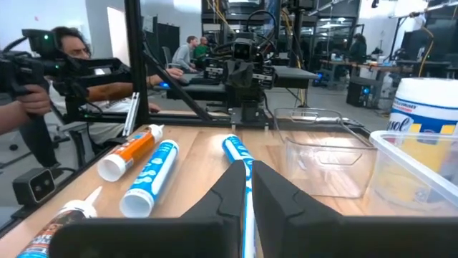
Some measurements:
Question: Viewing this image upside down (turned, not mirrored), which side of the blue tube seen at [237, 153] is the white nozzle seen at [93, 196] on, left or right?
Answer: Right

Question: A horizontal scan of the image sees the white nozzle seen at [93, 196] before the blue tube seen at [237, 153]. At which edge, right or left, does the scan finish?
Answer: Right

